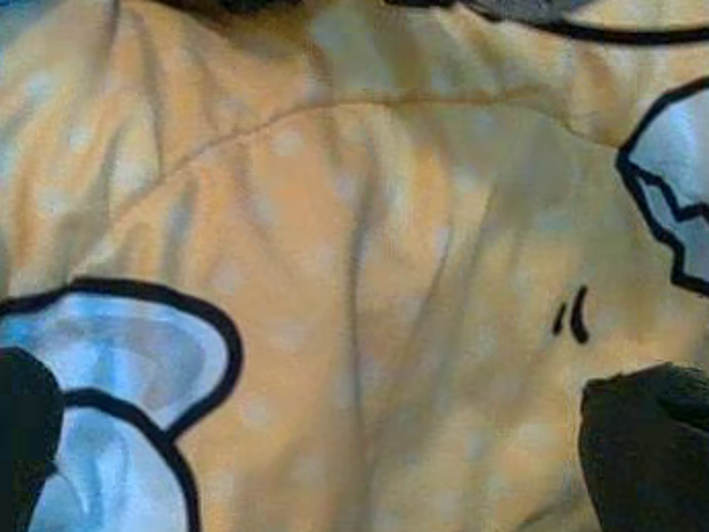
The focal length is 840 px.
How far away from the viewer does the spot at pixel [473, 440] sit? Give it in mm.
That's 337 millimetres.

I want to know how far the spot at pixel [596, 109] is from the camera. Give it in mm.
Close to 359 millimetres.

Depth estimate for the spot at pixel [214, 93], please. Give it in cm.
29.1 centimetres or so.

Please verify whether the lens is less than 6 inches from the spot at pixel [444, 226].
no

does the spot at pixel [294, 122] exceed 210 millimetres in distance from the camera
yes

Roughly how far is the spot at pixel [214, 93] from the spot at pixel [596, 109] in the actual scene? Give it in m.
Roughly 0.161 metres in a straight line.

